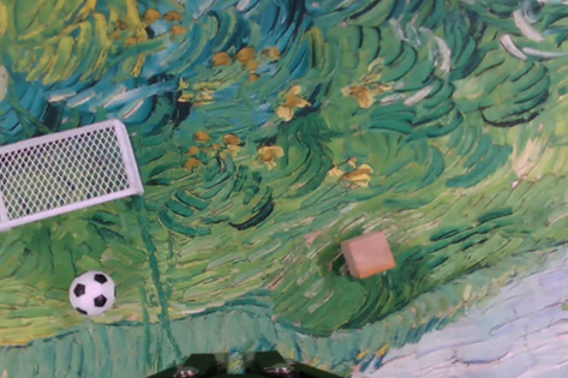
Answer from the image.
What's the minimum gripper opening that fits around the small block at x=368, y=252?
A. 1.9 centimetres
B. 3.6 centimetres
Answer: B
